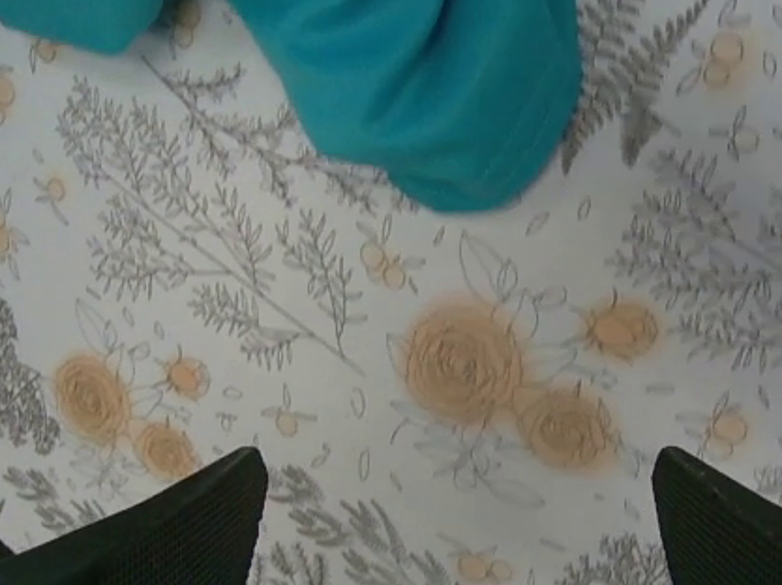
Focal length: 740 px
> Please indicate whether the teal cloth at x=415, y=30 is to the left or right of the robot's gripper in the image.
left
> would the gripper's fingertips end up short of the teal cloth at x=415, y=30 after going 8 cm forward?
yes
